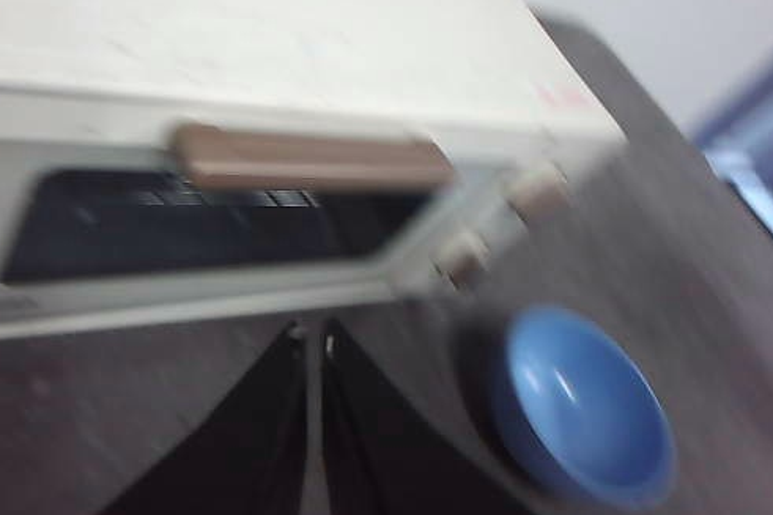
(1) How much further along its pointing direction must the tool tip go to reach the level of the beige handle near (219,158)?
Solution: Something like 5.8 inches.
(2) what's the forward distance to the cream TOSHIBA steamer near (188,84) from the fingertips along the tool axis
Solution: 6.1 inches from the fingertips.
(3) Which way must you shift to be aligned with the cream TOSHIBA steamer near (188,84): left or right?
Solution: Left.
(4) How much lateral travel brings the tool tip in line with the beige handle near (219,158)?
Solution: 1.4 inches left, more or less.
